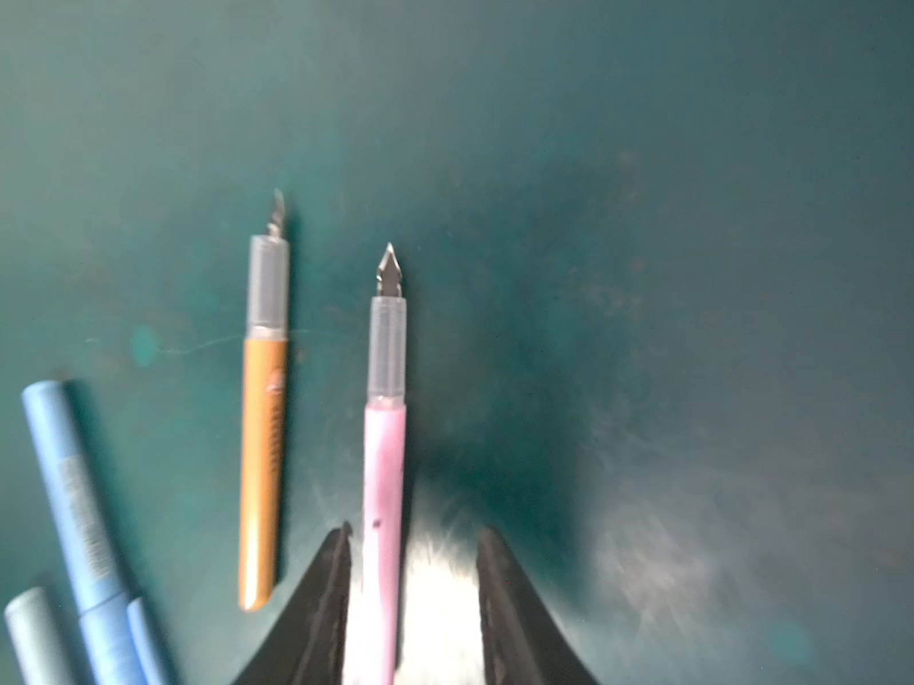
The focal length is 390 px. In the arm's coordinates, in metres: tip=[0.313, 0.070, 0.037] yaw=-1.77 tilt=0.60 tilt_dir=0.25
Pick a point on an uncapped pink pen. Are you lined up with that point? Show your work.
Uncapped pink pen: pixel (384, 451)
Where the gripper would land, going straight down: (430, 515)
Offset right in the picture ≈ -0.011 m
Offset up in the picture ≈ 0.019 m
Picture right, in the arm's axes = (cos(yaw), sin(yaw)) = (cos(-1.77), sin(-1.77)) = (-0.198, -0.980)
Picture up, in the arm's axes = (-sin(yaw), cos(yaw)) = (0.980, -0.198)
Move = offset right × picture right + offset up × picture up = -0.011 × (-0.198, -0.980) + 0.019 × (0.980, -0.198) = (0.021, 0.007) m
Target = tip + move = (0.313, 0.070) + (0.021, 0.007) = (0.334, 0.077) m
Distance to move = √(0.021² + 0.007²) = 0.022 m
Lined up (within 0.02 m)? 0.022 ≥ 0.02, so no
